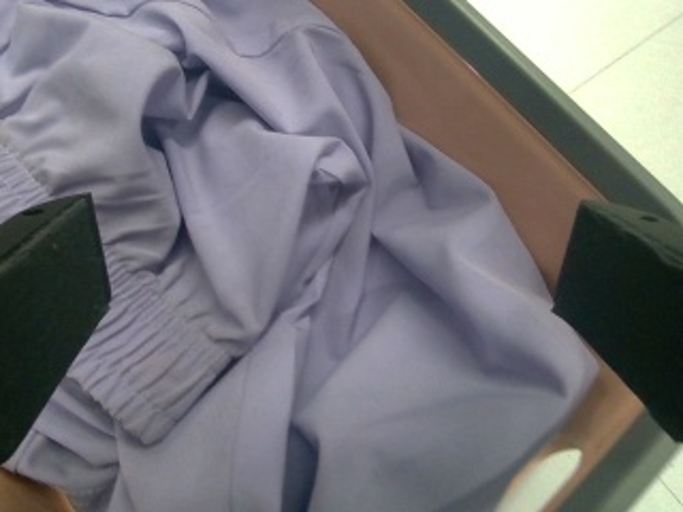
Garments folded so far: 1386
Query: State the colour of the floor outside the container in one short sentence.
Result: The floor is white or very pale.
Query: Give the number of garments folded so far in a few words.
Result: 1386 garments
Query: What depth would a depth sensor at the camera report for pixel <639, 50>? (Unit: m) Format: JSON
Result: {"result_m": 0.258}
Query: How far into the scene is the garment at <297, 214>, counting from the camera? (Unit: m) Format: JSON
Result: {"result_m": 0.146}
Query: Estimate how far from the lens the basket wall at <477, 137> is. (Unit: m) Format: JSON
Result: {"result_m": 0.152}
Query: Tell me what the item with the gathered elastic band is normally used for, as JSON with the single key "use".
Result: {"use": "wearing as clothing"}
Query: I want to know how far pixel <124, 246> is from the camera. (Unit: m) Format: JSON
Result: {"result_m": 0.139}
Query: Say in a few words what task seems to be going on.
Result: handling laundry in a bin
